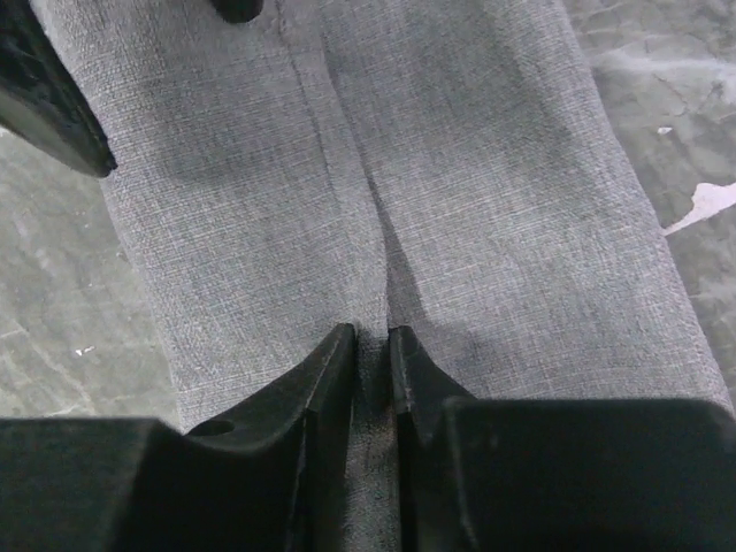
Moving 2 centimetres along the pointing direction, do the gripper's fingertips overshoot the cloth at (372, 178)? -> No.
is the gripper's straight-ahead path more than 1 centimetre wide of the cloth at (372, 178)? -> Yes.
Going by the photo, to move the cloth at (372, 178) to where the small white scrap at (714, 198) is, would you go right or left? -> Right.
